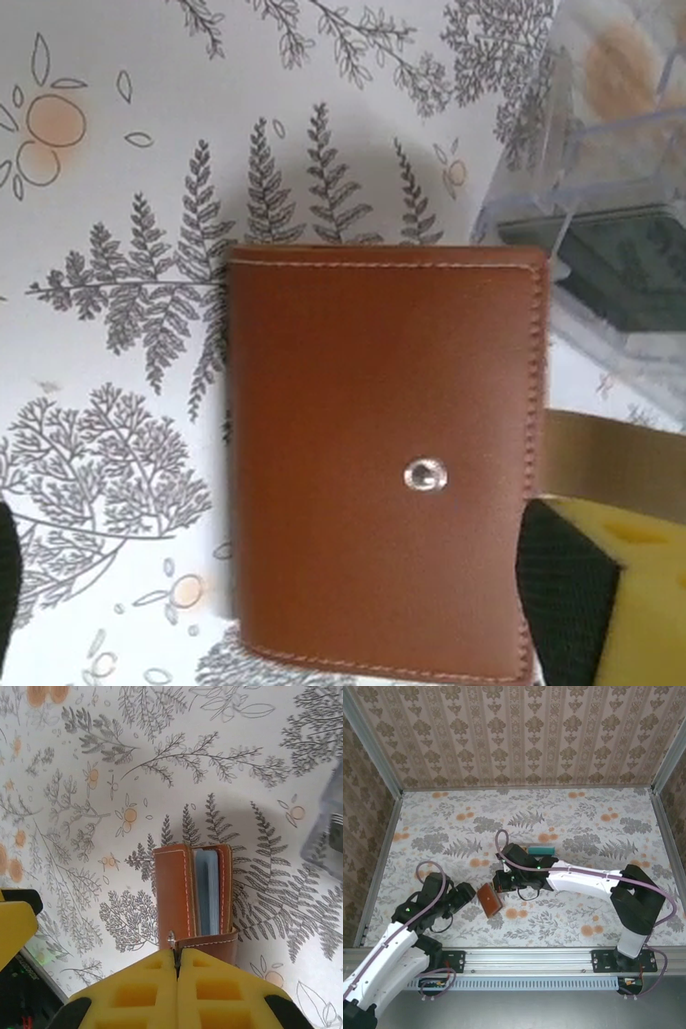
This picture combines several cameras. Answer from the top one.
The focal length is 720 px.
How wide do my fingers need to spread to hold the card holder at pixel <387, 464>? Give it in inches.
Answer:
2.8
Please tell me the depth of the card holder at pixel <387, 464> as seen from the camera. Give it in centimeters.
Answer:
16.2
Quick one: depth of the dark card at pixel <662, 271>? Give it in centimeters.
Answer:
21.6
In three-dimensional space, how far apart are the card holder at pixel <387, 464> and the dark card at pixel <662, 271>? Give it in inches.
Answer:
4.6
